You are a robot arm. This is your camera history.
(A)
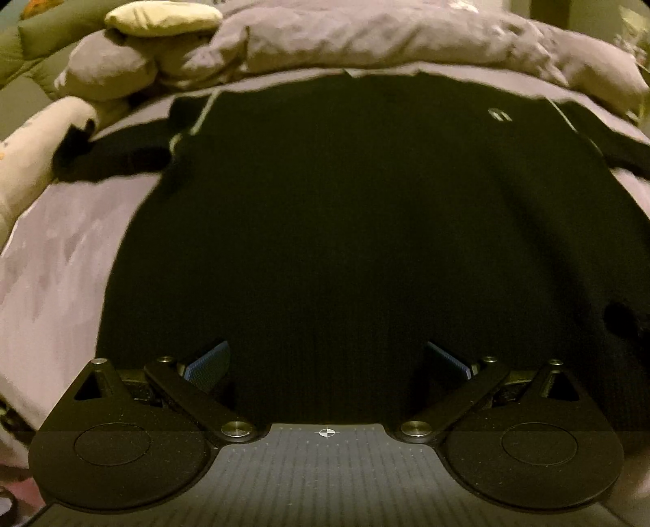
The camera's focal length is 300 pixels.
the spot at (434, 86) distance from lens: 41.8 centimetres
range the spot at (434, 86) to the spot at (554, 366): 48.7 centimetres
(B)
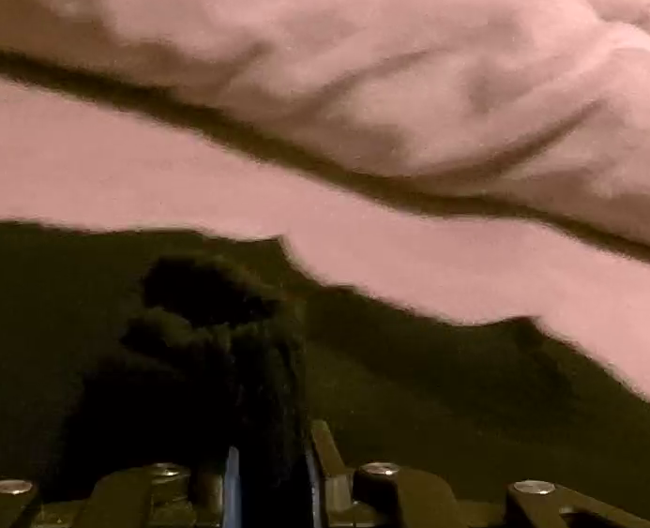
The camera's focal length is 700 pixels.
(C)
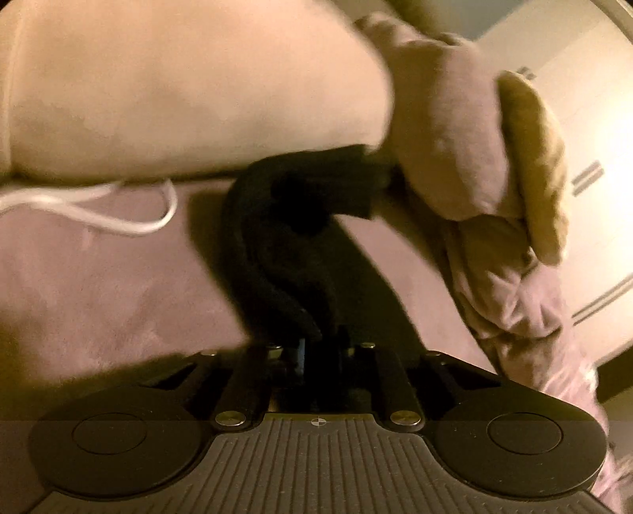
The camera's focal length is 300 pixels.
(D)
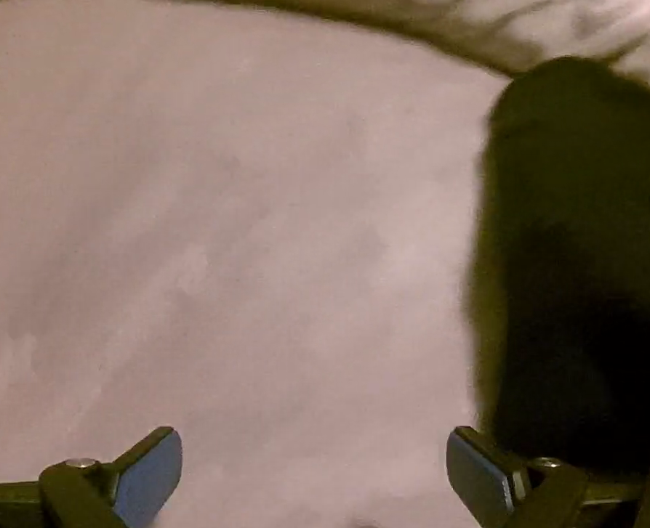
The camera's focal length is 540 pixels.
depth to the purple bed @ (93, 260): 24.4 centimetres
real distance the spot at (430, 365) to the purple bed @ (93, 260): 16.8 centimetres
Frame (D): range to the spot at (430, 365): 24.6 centimetres
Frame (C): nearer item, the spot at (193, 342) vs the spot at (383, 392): the spot at (383, 392)
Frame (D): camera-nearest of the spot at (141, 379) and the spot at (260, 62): the spot at (141, 379)
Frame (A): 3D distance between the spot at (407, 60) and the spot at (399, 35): 6.3 centimetres
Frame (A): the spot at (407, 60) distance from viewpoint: 54.0 centimetres
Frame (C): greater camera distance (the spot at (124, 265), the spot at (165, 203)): the spot at (165, 203)
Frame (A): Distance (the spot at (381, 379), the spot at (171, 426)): 13.0 centimetres
